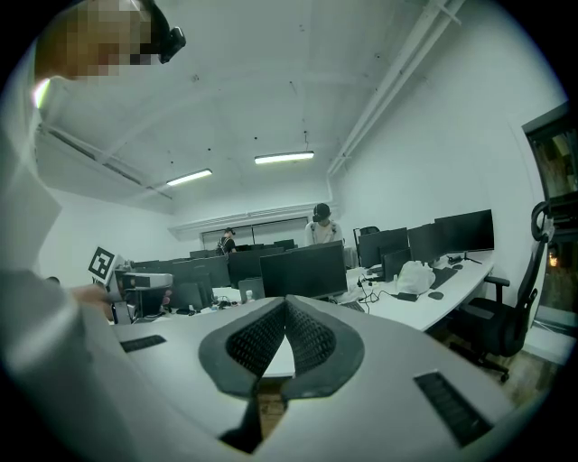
Weighing pixel x=181, y=149 against pixel x=307, y=216 for camera distance, the nearer is pixel x=181, y=149.
The estimated distance from pixel x=313, y=144 to pixel x=275, y=304 is twelve feet.
In this image, the depth of pixel x=250, y=191 is roughly thirteen feet.
Checking pixel x=273, y=206 against pixel x=313, y=144, the one with less depth is pixel x=313, y=144.
Pixel x=273, y=206 and pixel x=307, y=216 sit about four feet from each other.
The camera sees pixel x=194, y=254 at a depth of twelve feet.
From pixel x=250, y=191 to pixel x=181, y=149 it is seven feet.
